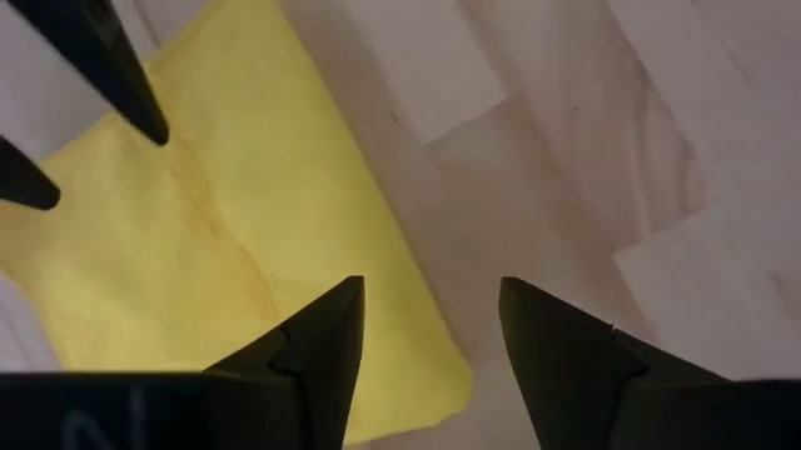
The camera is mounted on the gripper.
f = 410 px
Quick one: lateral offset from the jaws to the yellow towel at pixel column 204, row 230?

10.8cm to the left

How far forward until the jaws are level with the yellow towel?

about 8.9cm

